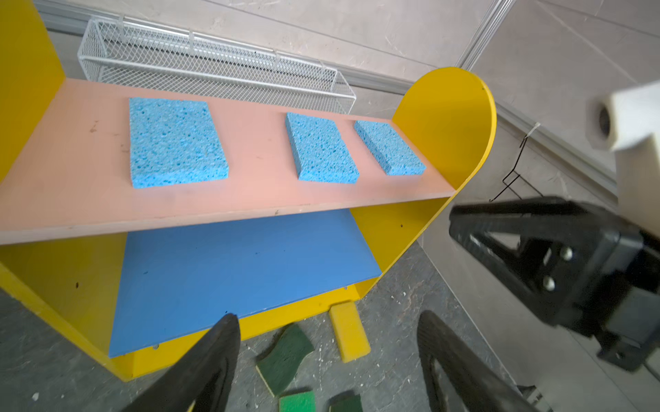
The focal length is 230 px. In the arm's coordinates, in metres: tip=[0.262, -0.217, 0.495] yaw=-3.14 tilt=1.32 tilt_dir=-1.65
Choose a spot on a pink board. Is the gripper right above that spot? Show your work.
Pink board: pixel (67, 192)
Where the gripper would land: (289, 380)
Offset right in the picture ~ -0.184 m
Offset up in the picture ~ 0.097 m
Picture right, in the arm's axes = (cos(yaw), sin(yaw)) = (cos(-3.14), sin(-3.14)) = (-1.000, -0.002)
Picture up, in the arm's axes = (-sin(yaw), cos(yaw)) = (0.002, -1.000)
Move = offset right * picture right + offset up * picture up = -0.184 * (-1.000, -0.002) + 0.097 * (0.002, -1.000) = (0.184, -0.097) m
New position = tip + move = (0.262, -0.217) + (0.184, -0.097) = (0.446, -0.314) m
Length of the move = sqrt(0.184**2 + (-0.097)**2) = 0.208 m
Lined up (within 0.02 m)? 0.208 >= 0.02, so no
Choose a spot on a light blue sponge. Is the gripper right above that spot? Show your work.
Light blue sponge: pixel (399, 162)
Where the gripper would land: (289, 380)
Offset right in the picture ~ 0.131 m
Offset up in the picture ~ 0.252 m
Picture right, in the arm's axes = (cos(yaw), sin(yaw)) = (cos(-3.14), sin(-3.14)) = (-1.000, -0.002)
Picture up, in the arm's axes = (-sin(yaw), cos(yaw)) = (0.002, -1.000)
Move = offset right * picture right + offset up * picture up = 0.131 * (-1.000, -0.002) + 0.252 * (0.002, -1.000) = (-0.130, -0.252) m
New position = tip + move = (0.262, -0.217) + (-0.130, -0.252) = (0.132, -0.469) m
Length of the move = sqrt((-0.130)**2 + (-0.252)**2) = 0.284 m
Lined up (within 0.02 m)? 0.284 >= 0.02, so no
